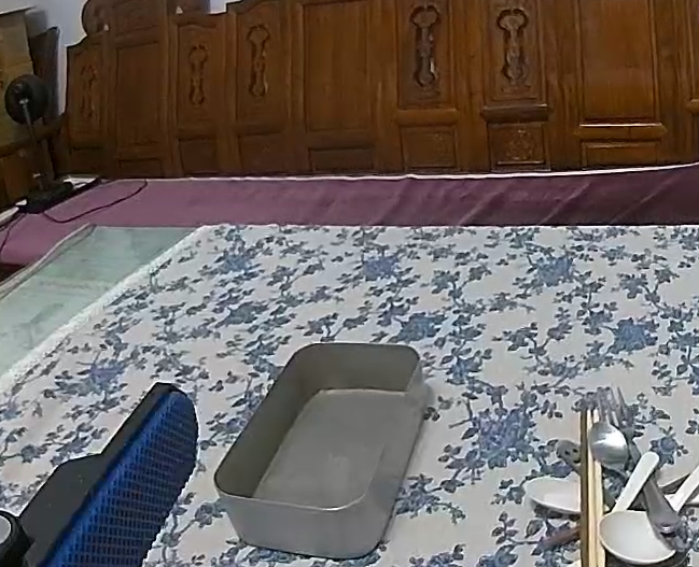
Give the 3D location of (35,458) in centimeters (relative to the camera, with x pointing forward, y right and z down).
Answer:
(60.8, -32.4, 18.2)

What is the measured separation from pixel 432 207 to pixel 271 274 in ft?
1.78

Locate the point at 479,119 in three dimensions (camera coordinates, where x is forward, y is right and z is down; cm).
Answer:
(153.2, 30.8, -39.1)

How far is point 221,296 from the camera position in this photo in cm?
89.0

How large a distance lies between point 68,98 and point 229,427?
188.7cm

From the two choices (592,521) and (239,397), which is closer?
(592,521)

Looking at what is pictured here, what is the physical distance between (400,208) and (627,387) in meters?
0.89

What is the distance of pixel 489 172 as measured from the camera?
154.4 cm

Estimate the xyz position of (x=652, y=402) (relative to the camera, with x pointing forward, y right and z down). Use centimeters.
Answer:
(53.0, 25.9, 11.0)

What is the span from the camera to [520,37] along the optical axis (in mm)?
1451

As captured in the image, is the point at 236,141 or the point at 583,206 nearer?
the point at 583,206

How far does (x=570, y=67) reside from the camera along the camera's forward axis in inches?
55.75

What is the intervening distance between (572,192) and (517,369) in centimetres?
79.1

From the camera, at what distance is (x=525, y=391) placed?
591 mm

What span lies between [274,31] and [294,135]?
11.65 inches

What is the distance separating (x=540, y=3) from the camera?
1.41 m

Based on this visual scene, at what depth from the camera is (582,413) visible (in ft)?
1.78

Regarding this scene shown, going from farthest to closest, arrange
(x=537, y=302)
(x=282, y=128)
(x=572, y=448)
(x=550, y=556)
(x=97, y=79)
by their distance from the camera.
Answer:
(x=97, y=79), (x=282, y=128), (x=537, y=302), (x=572, y=448), (x=550, y=556)

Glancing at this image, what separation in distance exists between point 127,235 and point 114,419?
0.59 m

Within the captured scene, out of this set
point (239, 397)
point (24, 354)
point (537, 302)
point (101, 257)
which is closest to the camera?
point (239, 397)

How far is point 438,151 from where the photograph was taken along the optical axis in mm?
1590

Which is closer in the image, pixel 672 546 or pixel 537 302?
pixel 672 546

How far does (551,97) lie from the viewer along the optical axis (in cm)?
144.9
